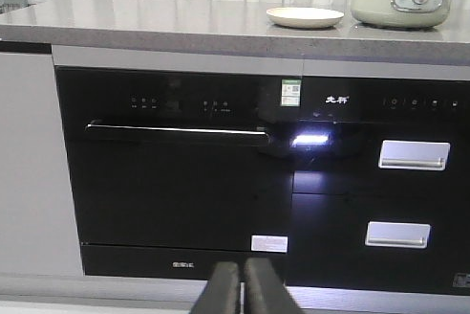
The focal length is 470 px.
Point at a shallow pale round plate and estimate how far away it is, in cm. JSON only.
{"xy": [294, 20], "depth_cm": 112.2}
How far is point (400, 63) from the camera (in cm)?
107.7
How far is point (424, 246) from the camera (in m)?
1.296
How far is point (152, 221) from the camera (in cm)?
128.7
